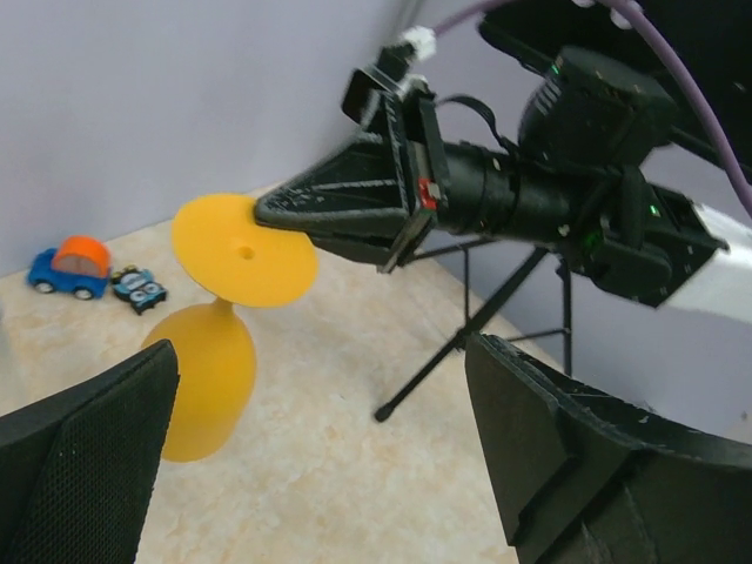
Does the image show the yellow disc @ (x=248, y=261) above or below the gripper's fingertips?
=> above
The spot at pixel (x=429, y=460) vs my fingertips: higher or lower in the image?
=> lower
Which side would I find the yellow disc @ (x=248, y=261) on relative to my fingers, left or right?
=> left
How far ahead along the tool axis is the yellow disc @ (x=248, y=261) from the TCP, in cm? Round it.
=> 9 centimeters
